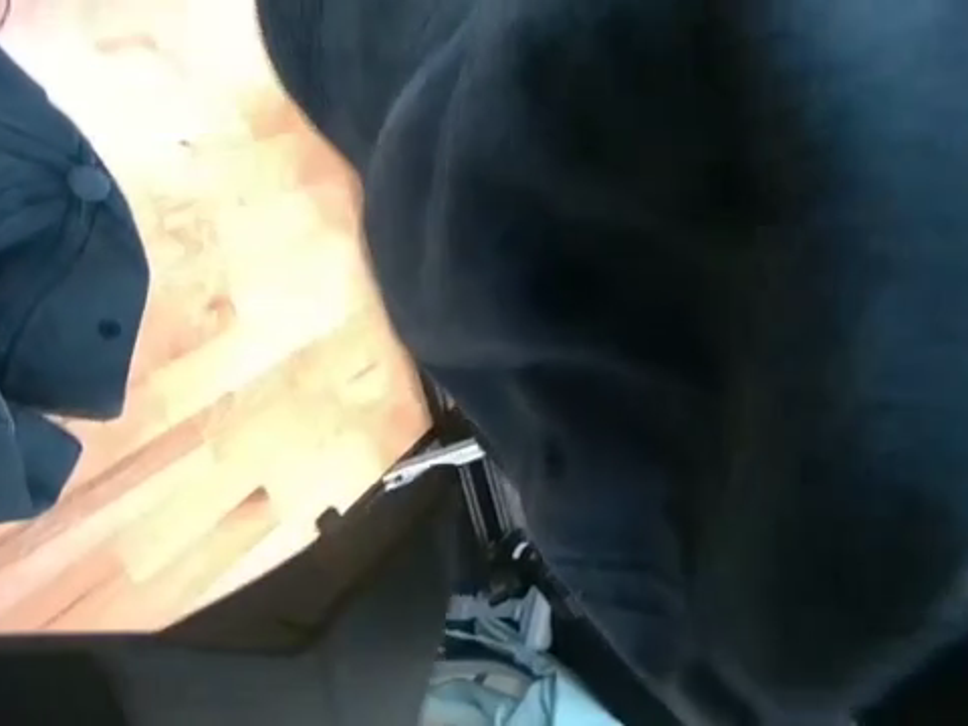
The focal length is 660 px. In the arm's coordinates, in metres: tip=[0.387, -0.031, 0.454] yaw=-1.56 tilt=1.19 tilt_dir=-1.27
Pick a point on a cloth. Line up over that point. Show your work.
Cloth: pixel (21, 249)
Where the gripper would land: left of the image
Offset right in the image ≈ 0.071 m
Offset up in the image ≈ 0.061 m
Image right, in the arm's axes = (cos(yaw), sin(yaw)) = (cos(-1.56), sin(-1.56)) = (0.011, -1.000)
Image up, in the arm's axes = (-sin(yaw), cos(yaw)) = (1.000, 0.011)
Move = offset right × image right + offset up × image up = 0.071 × (0.011, -1.000) + 0.061 × (1.000, 0.011) = (0.062, -0.070) m
New position = tip + move = (0.387, -0.031) + (0.062, -0.070) = (0.449, -0.101) m
Distance to move = √(0.062² + (-0.070)²) = 0.094 m
Lined up before the move (within 0.02 m)? 0.094 ≥ 0.02, so no
